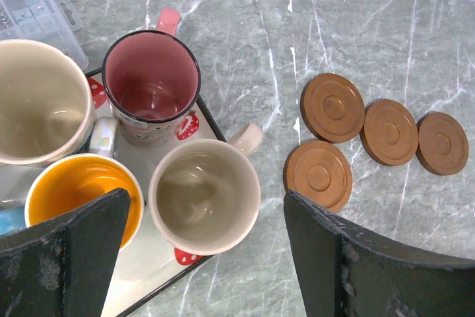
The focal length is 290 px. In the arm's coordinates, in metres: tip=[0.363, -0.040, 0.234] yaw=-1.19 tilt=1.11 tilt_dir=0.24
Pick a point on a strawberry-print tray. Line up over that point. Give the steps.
Strawberry-print tray: pixel (138, 267)
Spot straight below the gripper: (165, 208)
Gap right in the image ≈ -0.027 m
Gap up in the image ≈ -0.069 m
Image right, in the arm's axes = (cos(yaw), sin(yaw)) = (cos(-1.19), sin(-1.19)) = (0.372, -0.928)
Image up, in the arm's axes = (-sin(yaw), cos(yaw)) = (0.928, 0.372)
Move = gap right · image right + gap up · image up = -0.027 · (0.372, -0.928) + (-0.069) · (0.928, 0.372) = (-0.074, -0.001) m
Goal = tip + move = (0.363, -0.040) + (-0.074, -0.001) = (0.289, -0.041) m
Length of the move = √((-0.074)² + (-0.001)²) = 0.074 m
Lined up already (within 0.02 m)? 0.074 ≥ 0.02, so no
